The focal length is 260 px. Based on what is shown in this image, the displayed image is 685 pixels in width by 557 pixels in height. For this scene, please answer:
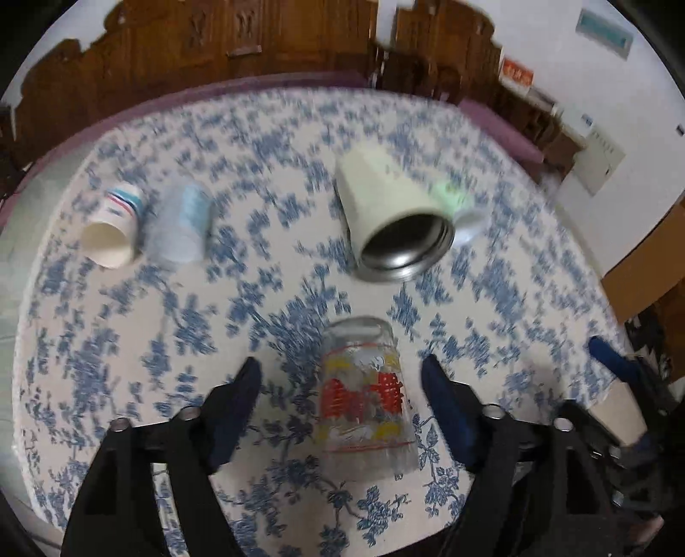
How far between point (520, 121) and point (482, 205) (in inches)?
48.90

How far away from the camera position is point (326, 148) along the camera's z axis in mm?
362

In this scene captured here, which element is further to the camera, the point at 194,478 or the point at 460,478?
the point at 460,478

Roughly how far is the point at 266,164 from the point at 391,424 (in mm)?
340

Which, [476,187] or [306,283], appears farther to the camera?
[476,187]

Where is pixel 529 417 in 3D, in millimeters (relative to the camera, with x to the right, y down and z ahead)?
(197, 132, 202)

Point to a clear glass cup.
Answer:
[364, 399]

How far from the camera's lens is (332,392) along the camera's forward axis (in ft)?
0.49

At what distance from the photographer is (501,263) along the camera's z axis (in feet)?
0.98

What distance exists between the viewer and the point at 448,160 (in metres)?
0.41

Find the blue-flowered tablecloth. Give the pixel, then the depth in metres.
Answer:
(266,266), 0.245 metres

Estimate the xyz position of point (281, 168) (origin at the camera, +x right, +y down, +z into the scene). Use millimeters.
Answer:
(-81, -165, 322)

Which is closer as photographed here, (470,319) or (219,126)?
(470,319)

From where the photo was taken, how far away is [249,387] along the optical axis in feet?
0.33

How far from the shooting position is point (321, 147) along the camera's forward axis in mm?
362

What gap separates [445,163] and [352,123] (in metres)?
0.19

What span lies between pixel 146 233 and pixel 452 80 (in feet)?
3.15

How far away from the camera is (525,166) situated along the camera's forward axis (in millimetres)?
908

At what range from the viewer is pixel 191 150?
1.080ft
